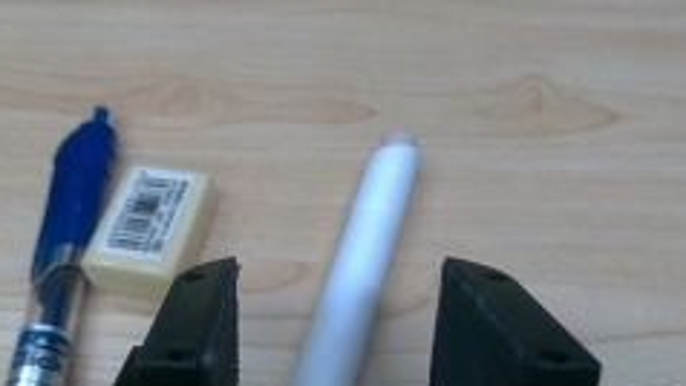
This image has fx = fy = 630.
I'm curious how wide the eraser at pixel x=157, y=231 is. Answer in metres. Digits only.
0.025
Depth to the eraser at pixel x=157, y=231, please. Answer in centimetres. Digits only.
14.5
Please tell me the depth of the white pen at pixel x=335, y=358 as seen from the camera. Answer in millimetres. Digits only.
128
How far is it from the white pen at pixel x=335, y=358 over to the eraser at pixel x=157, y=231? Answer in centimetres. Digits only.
5.1
